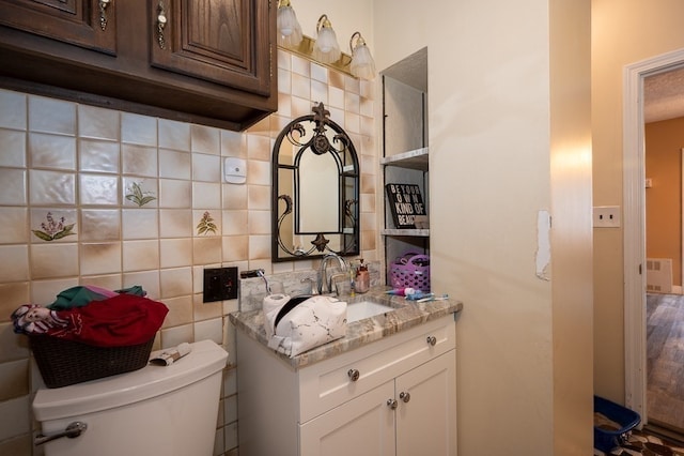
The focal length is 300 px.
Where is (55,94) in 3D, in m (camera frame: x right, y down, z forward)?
(-0.81, -0.38, 0.84)

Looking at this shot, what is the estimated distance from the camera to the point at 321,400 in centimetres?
83

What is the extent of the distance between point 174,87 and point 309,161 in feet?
2.11

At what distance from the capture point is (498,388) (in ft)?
3.76

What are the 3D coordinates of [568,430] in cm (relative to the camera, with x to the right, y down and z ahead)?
(83, 74, 109)

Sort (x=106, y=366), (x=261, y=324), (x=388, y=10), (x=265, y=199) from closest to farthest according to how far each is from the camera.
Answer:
(x=106, y=366), (x=261, y=324), (x=265, y=199), (x=388, y=10)

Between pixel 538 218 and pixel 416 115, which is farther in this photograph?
pixel 416 115

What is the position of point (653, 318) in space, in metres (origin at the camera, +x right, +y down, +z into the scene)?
(3.56, 1.03, 3.40)

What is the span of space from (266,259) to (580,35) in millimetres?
1554

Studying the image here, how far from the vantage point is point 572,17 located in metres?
1.12

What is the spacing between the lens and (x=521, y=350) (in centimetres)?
108

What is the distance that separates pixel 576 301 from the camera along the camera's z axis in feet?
3.87

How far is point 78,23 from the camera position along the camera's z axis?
66cm

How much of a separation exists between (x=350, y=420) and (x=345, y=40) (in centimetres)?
166

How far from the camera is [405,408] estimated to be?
105cm

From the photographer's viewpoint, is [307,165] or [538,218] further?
[307,165]

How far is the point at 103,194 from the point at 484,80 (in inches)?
54.8

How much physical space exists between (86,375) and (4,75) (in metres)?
0.79

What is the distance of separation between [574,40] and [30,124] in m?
1.83

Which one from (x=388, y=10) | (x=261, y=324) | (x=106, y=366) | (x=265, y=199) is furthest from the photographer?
(x=388, y=10)

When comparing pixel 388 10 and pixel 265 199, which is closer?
pixel 265 199

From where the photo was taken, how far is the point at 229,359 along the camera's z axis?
3.75 ft

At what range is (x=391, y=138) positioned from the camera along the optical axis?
1644 mm
